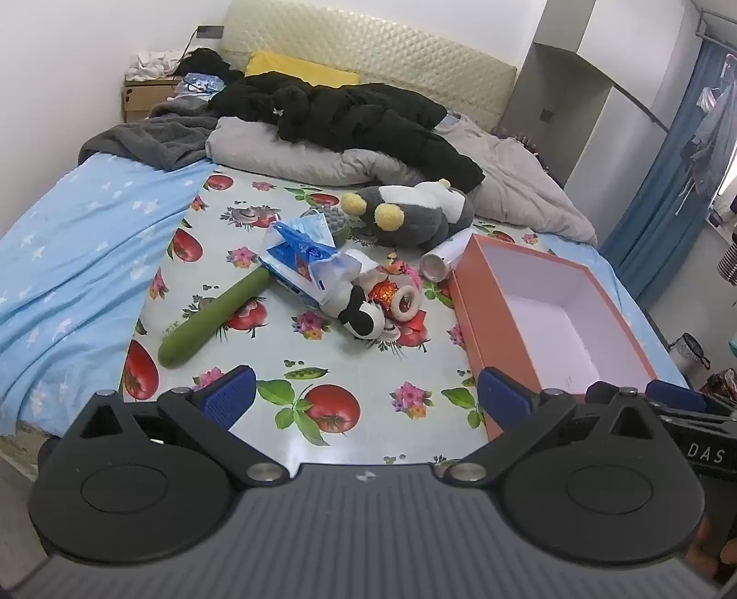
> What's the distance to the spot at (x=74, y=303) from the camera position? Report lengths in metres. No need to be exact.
Close to 0.37 metres.
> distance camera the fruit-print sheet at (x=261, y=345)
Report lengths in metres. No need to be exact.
Depth: 0.44 metres.
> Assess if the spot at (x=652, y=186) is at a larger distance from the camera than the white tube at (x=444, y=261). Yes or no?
yes
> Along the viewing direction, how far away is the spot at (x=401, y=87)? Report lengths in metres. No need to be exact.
Estimated at 1.81 metres.
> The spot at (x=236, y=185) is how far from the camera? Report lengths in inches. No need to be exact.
Estimated at 28 inches.
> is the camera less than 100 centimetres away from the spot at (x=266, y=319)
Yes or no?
yes
